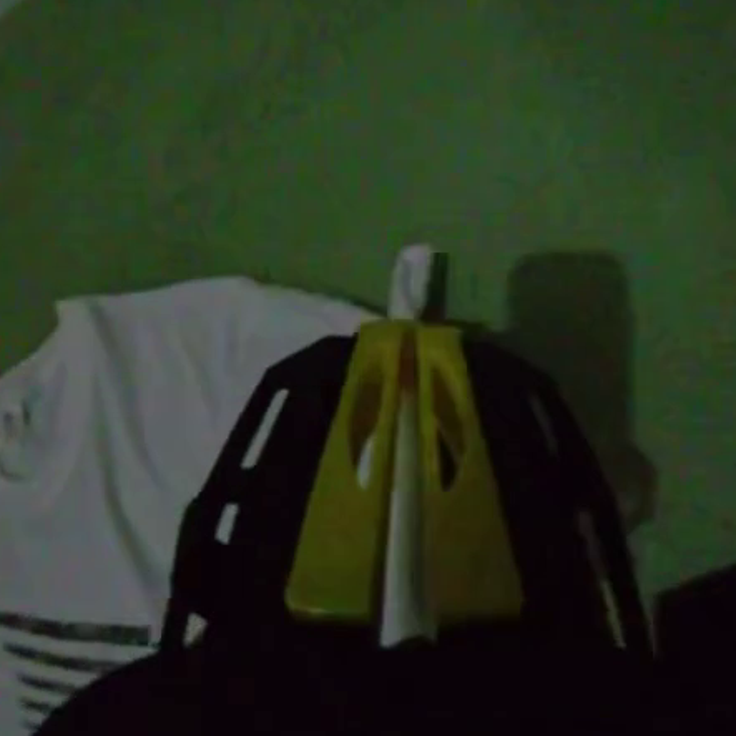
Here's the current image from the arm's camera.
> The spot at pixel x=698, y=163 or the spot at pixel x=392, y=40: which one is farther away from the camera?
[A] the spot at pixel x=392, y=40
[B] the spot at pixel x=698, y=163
[A] the spot at pixel x=392, y=40
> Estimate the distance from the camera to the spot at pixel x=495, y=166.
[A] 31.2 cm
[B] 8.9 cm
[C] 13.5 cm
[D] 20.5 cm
[A] 31.2 cm
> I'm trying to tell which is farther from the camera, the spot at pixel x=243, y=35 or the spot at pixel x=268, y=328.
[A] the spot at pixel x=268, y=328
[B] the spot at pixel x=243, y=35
[B] the spot at pixel x=243, y=35
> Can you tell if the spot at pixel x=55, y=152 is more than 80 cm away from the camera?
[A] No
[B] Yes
[A] No
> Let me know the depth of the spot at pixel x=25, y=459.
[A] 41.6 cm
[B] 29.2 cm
[A] 41.6 cm
